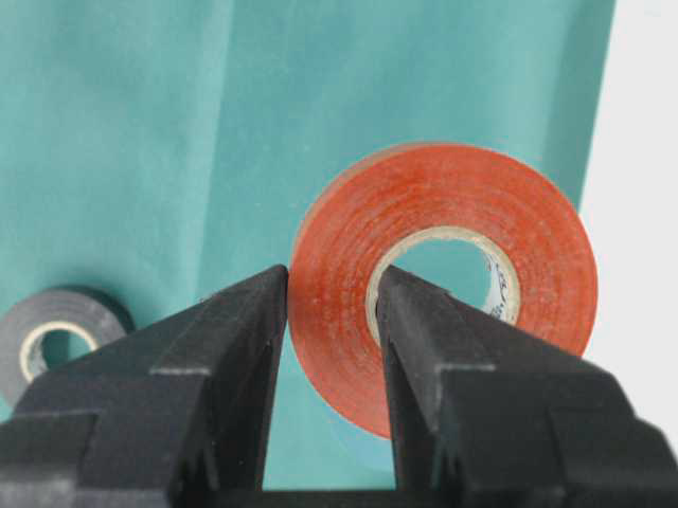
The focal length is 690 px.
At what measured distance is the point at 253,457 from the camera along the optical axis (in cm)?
12.4

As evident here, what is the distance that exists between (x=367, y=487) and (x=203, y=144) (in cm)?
19.2

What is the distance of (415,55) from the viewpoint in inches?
12.64

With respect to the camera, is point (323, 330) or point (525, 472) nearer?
point (525, 472)

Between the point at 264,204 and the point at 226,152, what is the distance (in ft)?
0.098

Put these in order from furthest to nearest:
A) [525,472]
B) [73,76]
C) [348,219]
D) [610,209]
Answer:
[610,209]
[73,76]
[348,219]
[525,472]

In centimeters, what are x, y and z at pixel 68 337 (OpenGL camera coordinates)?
(-12.6, -3.4, -32.7)

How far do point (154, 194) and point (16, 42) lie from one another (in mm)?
89

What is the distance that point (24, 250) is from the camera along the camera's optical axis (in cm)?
32.0

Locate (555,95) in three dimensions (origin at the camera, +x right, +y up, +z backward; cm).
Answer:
(10.6, 8.1, -32.8)

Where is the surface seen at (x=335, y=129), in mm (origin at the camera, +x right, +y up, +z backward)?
(0, 64, -323)

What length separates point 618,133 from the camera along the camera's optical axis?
332 millimetres

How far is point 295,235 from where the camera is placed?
0.329m

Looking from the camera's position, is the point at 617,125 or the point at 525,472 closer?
the point at 525,472

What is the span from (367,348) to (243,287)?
1.44 inches

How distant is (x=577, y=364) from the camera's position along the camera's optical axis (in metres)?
0.090

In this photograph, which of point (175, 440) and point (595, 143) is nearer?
point (175, 440)

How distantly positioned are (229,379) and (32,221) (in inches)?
9.93

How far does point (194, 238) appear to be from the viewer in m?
0.326

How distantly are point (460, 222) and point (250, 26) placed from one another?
202 millimetres

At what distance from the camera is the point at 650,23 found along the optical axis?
32.8cm

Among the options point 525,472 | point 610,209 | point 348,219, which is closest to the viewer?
point 525,472

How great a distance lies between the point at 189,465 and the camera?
0.080 m
